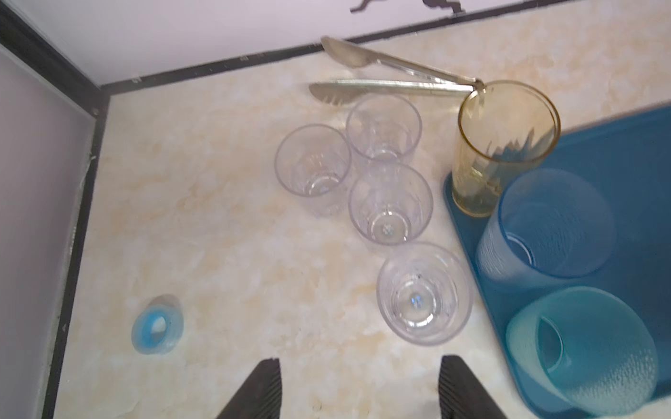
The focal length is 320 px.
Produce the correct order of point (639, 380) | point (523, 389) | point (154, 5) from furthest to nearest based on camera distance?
point (154, 5) → point (523, 389) → point (639, 380)

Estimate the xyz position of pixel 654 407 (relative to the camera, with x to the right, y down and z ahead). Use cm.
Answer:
(30.4, 17.7, 29.2)

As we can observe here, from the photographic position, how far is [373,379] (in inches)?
13.37

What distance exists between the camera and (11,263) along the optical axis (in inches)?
16.81

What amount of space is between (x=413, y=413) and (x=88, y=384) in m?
0.35

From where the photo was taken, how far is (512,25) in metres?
0.48

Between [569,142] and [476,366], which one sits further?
[569,142]

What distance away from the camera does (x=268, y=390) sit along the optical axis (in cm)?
8.7

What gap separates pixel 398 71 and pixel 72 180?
1.730 ft

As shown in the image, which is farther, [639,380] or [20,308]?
[20,308]

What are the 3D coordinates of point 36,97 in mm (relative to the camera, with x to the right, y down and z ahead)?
(-431, -153, 489)

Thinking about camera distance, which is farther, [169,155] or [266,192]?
[169,155]

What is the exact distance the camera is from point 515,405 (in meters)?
0.31

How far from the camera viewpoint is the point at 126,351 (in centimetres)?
38.9

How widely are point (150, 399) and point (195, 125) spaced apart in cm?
33.3

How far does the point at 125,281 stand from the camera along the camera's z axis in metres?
0.42

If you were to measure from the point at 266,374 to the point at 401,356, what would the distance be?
11.43 inches

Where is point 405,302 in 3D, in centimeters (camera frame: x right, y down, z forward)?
(8.0, 9.7, 36.0)

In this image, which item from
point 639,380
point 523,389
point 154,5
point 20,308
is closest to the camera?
point 639,380

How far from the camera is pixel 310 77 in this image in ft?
1.62

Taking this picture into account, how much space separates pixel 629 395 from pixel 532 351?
61 millimetres

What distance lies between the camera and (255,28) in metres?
0.51

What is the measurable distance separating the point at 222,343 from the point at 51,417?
19.3cm
